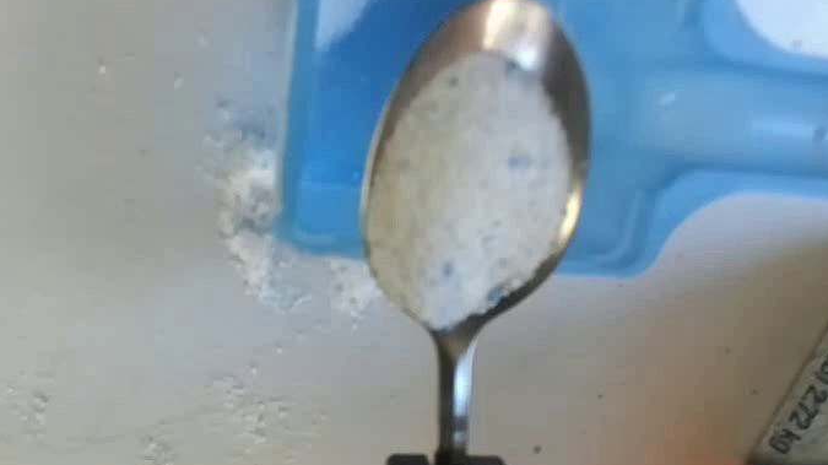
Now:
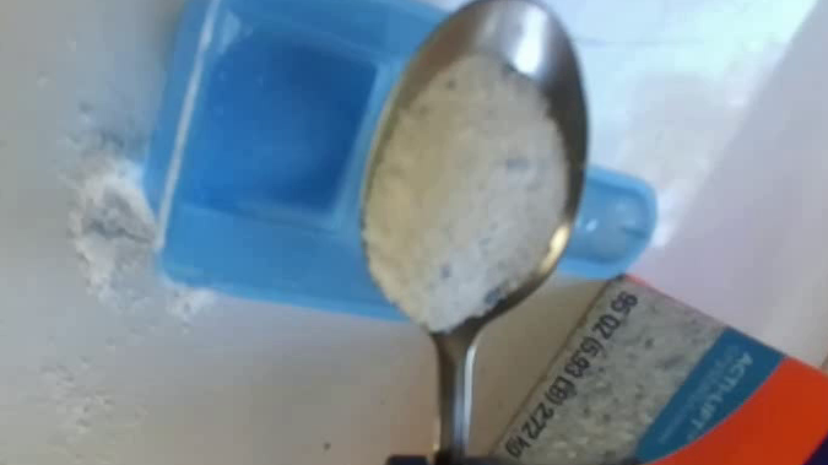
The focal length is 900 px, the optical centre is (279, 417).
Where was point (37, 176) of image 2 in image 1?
[184, 180]
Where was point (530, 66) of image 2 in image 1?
moved
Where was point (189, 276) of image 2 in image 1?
[313, 246]
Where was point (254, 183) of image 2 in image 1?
hidden
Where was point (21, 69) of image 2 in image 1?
[157, 76]
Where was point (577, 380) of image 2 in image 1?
out of view
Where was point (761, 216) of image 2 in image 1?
out of view
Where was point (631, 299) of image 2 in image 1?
out of view
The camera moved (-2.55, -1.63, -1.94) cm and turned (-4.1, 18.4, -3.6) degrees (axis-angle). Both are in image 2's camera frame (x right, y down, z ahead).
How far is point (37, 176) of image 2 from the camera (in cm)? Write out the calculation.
Match in image 1: (184, 180)
Lens distortion: small
With the camera's turn undone = (184, 180) rotated by (4.1, -18.4, 3.6) degrees = (-116, 68)
Shift in x = -116 - 37 = -153 px
Pixels from centre = -116 - 279 = -395 px
Depth = (focal length * move right - pixels from centre * move ahead) / shift = (900 * (-2.55) - (-395) * (-1.94)) / (-153) = (-2295 - 766.3) / (-153) = -3061.3 / (-153) = 20.0 cm
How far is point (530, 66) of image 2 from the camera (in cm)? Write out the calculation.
Match in image 1: it moved, so can't triangulate
Depth by eye ≈ 14.1 cm
